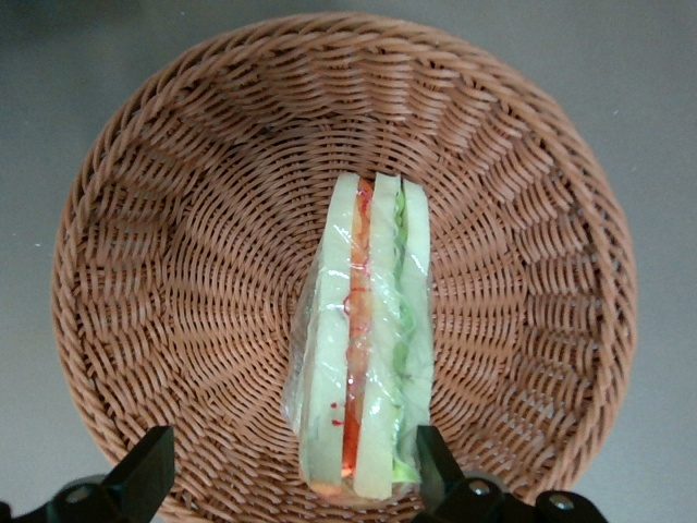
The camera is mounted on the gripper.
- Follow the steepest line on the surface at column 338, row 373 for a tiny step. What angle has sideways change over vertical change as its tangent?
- 69 deg
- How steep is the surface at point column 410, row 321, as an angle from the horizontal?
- 48 deg
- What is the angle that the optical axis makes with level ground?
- 82 deg
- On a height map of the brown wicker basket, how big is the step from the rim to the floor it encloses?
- 5 centimeters
